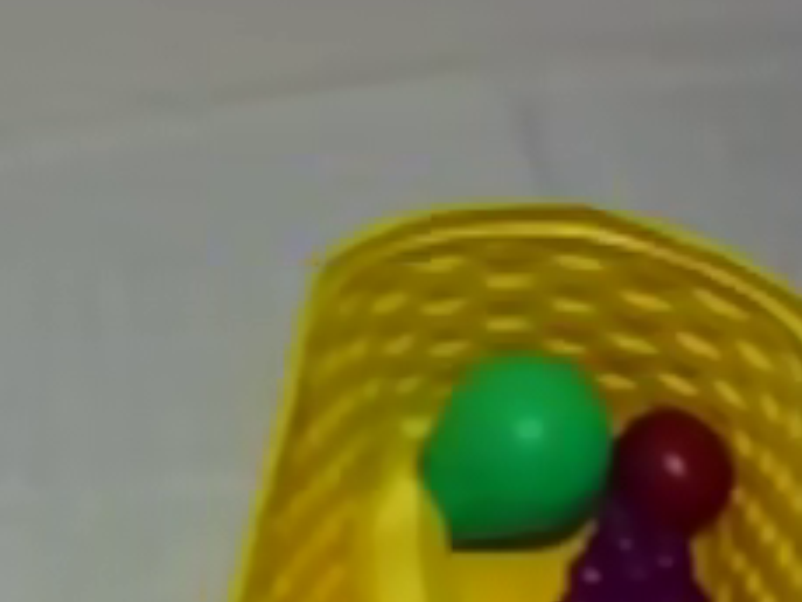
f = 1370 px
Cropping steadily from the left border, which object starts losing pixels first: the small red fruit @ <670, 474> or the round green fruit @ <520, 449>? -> The round green fruit.
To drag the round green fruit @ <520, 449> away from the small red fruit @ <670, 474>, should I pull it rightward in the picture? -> No.
